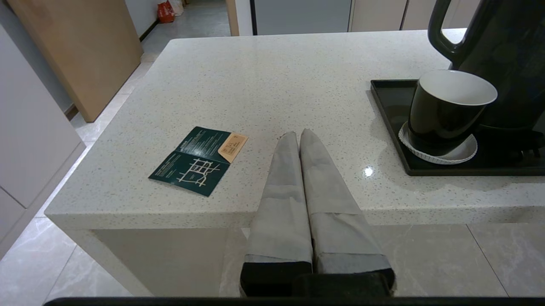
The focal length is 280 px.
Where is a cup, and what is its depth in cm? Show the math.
Pixel: (454, 94)
Edges: (437, 155), (462, 72)
Size in the image = sqrt((462 - 437)^2 + (155 - 72)^2) = 87 px
Real size: about 11.9 cm
Depth = focal length * real size / size in the image = 280 * 11.9 / 87 = 38.3 cm
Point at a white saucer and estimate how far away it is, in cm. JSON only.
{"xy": [462, 153], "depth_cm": 38.6}
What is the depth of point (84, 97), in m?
1.876
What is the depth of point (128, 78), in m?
2.447
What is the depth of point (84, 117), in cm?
193.1
